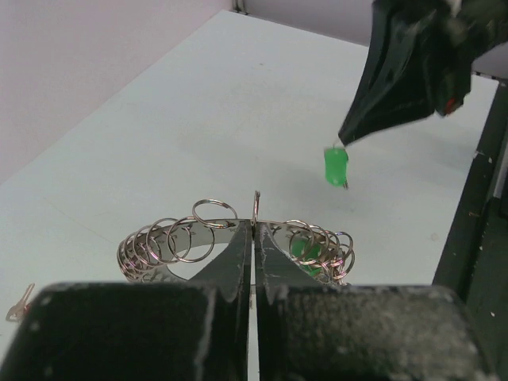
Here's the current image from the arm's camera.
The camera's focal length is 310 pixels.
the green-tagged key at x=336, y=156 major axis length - 4 cm.
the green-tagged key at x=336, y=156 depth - 32 cm.
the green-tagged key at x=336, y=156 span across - 2 cm.
